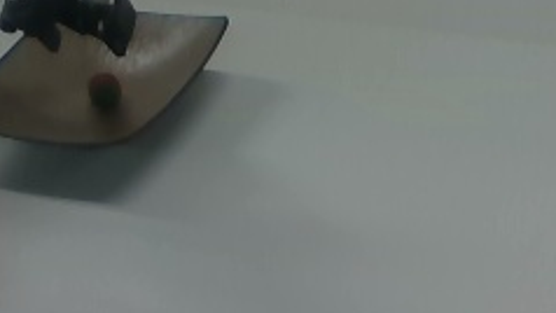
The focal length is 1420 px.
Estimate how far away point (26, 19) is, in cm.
118.6
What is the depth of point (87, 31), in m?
1.239
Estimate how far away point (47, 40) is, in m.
1.306
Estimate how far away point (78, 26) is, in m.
1.232
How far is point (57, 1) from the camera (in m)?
1.182
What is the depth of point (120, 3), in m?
1.216
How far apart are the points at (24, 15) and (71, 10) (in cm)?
5.1
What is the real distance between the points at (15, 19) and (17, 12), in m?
0.015
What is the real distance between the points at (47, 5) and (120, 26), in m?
0.076
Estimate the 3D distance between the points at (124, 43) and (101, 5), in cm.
8.1
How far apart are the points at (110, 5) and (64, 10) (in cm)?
4.4
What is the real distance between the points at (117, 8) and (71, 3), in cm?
4.0
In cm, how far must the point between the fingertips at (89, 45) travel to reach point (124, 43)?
4.8
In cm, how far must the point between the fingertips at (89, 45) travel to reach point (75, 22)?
8.8
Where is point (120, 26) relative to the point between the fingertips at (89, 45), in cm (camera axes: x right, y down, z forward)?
3.6, -1.4, -9.0
